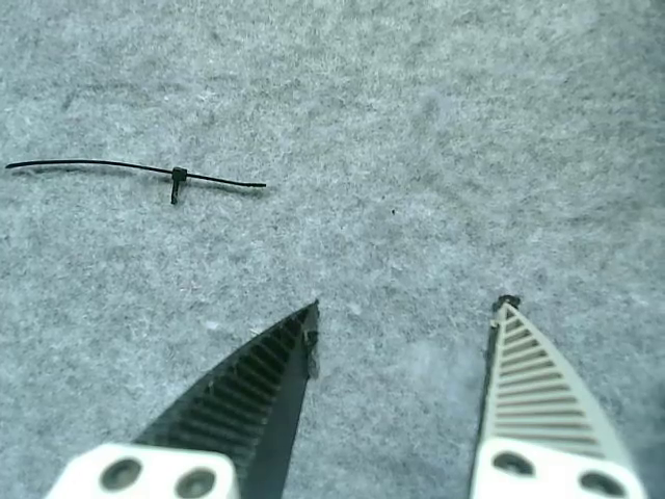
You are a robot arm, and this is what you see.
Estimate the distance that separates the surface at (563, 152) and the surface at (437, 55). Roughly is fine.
0.06m
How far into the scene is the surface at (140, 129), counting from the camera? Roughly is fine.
0.19m
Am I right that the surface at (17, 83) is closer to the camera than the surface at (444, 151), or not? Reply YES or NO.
NO
